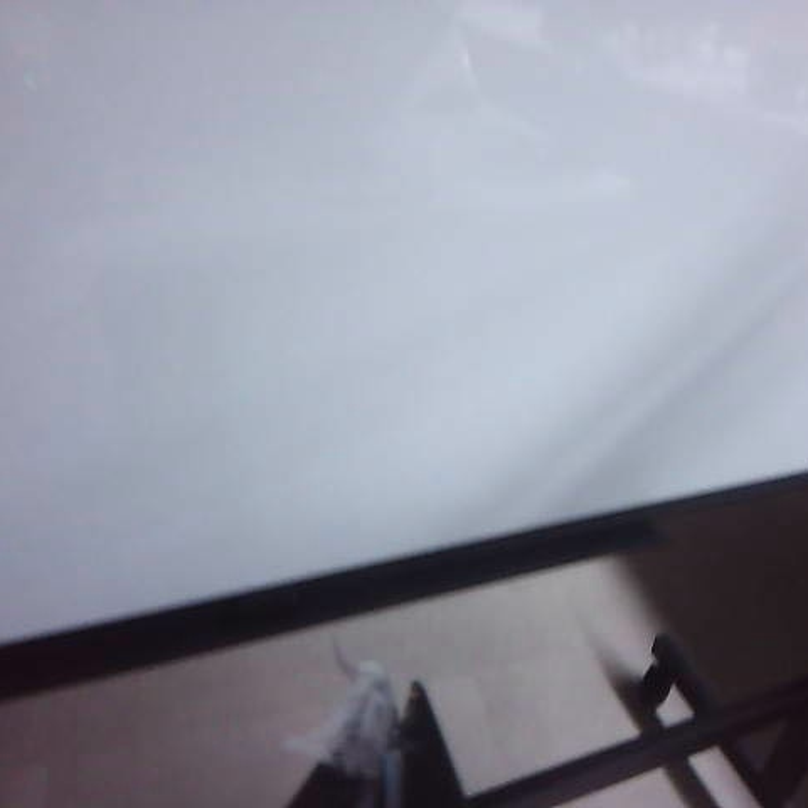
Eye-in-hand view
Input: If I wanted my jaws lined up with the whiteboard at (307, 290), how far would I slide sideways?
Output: 2.9 inches to the left
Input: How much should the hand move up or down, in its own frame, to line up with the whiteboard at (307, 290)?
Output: 2.2 inches down
